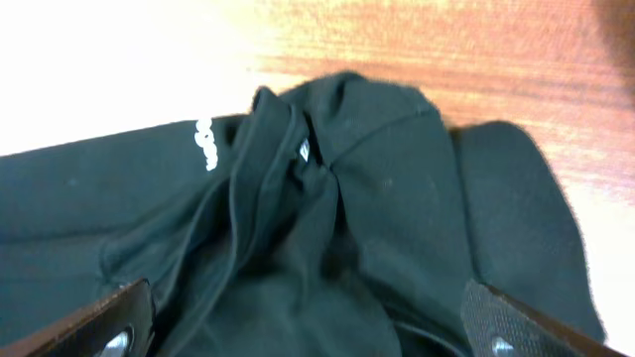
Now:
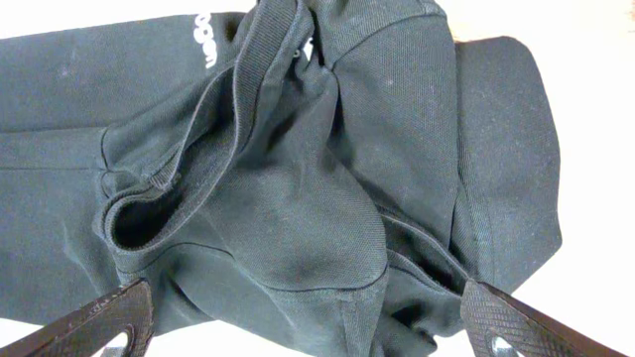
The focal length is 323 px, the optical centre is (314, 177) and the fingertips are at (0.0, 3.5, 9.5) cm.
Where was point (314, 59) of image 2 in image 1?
[311, 160]
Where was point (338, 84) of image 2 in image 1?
[338, 183]
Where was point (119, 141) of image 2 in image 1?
[118, 251]
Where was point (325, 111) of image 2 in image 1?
[326, 212]
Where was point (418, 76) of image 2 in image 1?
[417, 175]
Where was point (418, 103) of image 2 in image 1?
[420, 201]
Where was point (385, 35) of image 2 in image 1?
[380, 136]
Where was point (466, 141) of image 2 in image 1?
[477, 233]
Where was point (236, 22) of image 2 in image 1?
[235, 127]
